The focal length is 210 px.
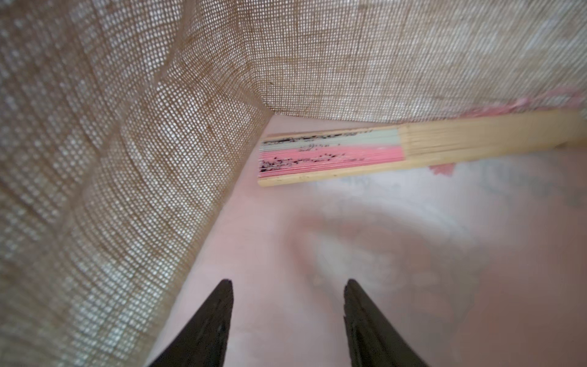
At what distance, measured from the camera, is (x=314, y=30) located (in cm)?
15.5

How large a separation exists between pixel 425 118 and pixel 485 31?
0.192 feet

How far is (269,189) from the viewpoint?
0.170 metres

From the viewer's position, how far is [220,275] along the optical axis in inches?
5.45

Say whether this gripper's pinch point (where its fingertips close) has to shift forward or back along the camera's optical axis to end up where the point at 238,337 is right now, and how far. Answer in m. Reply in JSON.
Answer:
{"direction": "forward", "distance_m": 0.026}

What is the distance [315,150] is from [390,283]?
0.100 m

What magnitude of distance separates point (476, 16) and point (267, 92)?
15.4 centimetres

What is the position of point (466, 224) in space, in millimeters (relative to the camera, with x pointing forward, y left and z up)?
(145, -127, -31)

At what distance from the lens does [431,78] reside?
0.155 meters

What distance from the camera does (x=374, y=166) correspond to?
15.0cm

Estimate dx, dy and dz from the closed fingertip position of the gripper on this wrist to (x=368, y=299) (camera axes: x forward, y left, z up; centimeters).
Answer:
(-1.6, -3.1, 0.6)

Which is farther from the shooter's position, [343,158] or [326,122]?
[326,122]

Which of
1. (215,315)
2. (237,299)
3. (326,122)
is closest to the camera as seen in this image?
(215,315)

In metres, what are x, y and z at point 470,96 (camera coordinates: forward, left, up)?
(0.156, -0.139, 0.057)

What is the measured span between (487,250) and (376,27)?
0.529ft

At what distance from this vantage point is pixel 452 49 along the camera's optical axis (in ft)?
0.464

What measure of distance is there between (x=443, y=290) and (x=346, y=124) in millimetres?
134

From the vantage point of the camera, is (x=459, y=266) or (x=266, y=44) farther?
(x=266, y=44)

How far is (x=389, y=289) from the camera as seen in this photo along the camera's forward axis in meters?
0.132

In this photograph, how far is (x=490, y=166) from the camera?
0.153 metres

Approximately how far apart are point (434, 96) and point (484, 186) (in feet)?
0.238

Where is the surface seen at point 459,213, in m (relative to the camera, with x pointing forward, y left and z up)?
(0.148, -0.125, -0.025)

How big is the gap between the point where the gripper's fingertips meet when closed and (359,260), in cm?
6.8

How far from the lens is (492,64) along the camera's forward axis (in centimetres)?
14.1

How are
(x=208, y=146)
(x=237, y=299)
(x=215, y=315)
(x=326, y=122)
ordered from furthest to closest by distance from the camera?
1. (x=326, y=122)
2. (x=208, y=146)
3. (x=237, y=299)
4. (x=215, y=315)

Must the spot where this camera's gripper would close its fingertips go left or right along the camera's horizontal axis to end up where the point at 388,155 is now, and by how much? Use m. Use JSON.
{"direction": "right", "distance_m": 0.074}

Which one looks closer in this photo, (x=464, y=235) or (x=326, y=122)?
(x=464, y=235)
